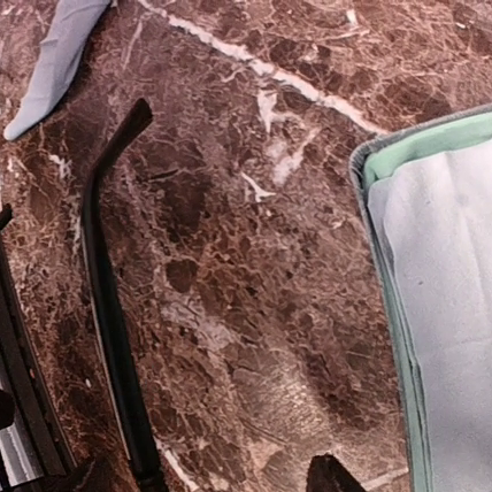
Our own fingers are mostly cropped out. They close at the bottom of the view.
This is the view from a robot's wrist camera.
How far away from the fingertips is the light blue cloth seen at (x=76, y=17) in millimeters? Leave out the unit.
266
